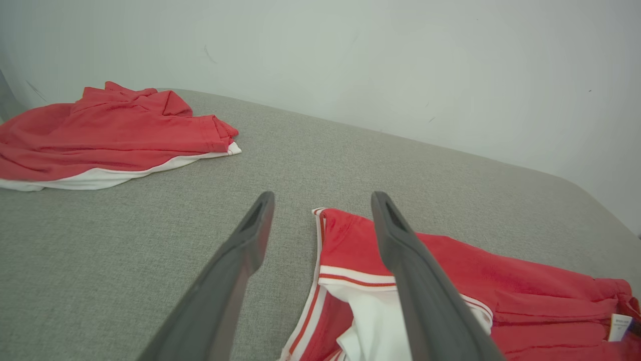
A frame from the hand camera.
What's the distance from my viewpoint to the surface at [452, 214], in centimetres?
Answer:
32
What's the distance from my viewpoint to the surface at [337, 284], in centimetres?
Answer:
19
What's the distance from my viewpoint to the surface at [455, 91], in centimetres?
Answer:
59
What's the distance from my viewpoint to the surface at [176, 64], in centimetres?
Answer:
55
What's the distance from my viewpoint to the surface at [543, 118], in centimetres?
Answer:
63
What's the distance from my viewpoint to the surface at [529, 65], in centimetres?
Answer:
55
